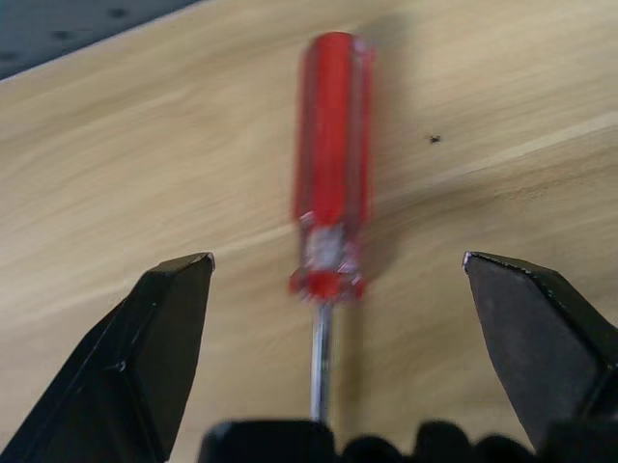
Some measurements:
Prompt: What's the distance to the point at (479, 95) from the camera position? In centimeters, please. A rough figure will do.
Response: Roughly 14 centimeters

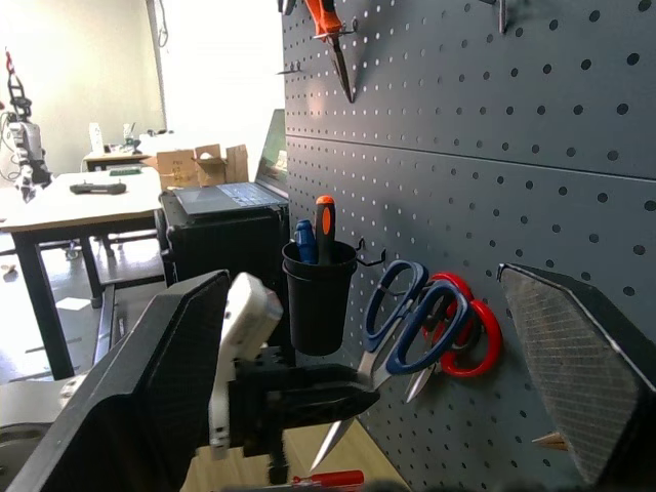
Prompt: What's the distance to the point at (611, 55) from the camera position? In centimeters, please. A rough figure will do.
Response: Roughly 20 centimeters

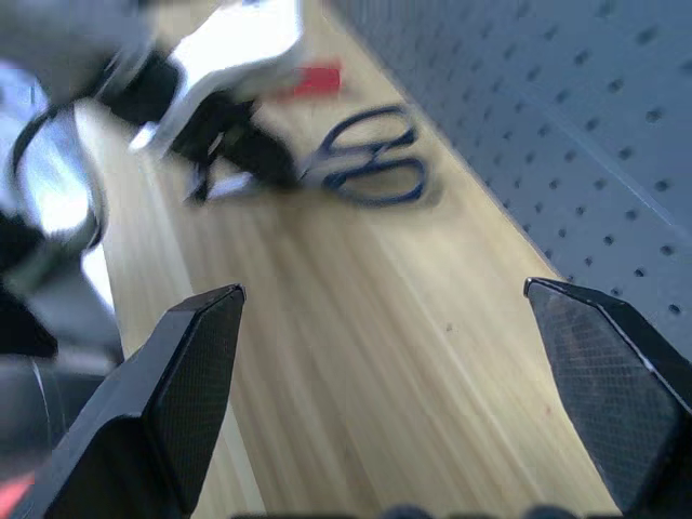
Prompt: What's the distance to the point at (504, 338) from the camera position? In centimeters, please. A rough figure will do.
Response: Roughly 28 centimeters

